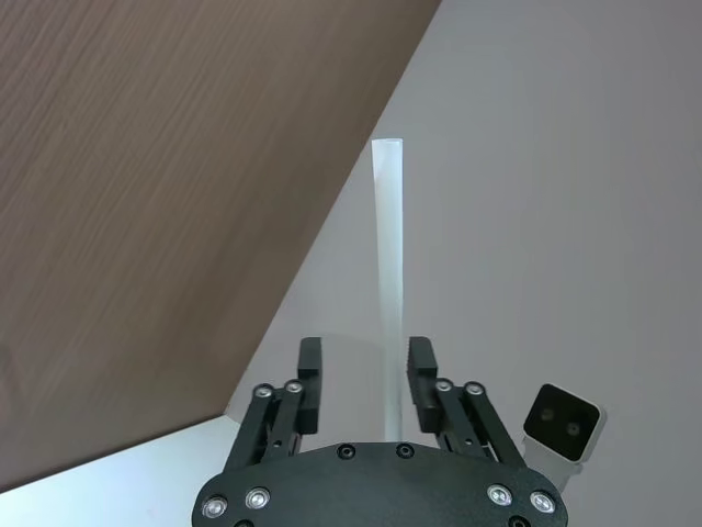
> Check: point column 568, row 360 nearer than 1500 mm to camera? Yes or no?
Yes
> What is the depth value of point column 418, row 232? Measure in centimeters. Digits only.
77.9
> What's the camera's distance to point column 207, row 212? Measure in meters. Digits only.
0.490
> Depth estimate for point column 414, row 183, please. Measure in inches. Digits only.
31.2
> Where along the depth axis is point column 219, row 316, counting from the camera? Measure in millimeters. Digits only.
631
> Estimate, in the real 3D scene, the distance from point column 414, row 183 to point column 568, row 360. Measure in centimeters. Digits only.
39.3
